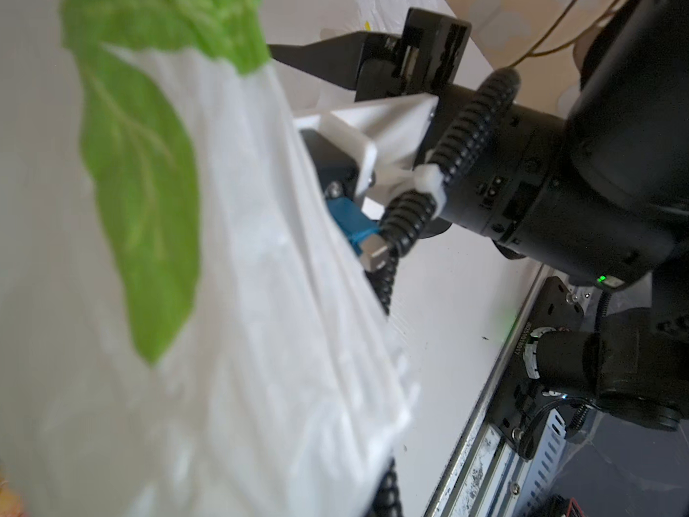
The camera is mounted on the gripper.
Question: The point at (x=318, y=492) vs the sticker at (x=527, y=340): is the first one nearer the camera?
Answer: Yes

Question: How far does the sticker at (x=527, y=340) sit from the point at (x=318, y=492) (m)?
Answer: 0.385 meters

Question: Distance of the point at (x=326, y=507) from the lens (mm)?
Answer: 62 millimeters

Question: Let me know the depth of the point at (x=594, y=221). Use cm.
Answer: 13.3 centimeters

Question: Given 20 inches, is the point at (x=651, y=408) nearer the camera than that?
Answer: Yes

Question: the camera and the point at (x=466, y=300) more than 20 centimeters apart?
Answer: Yes

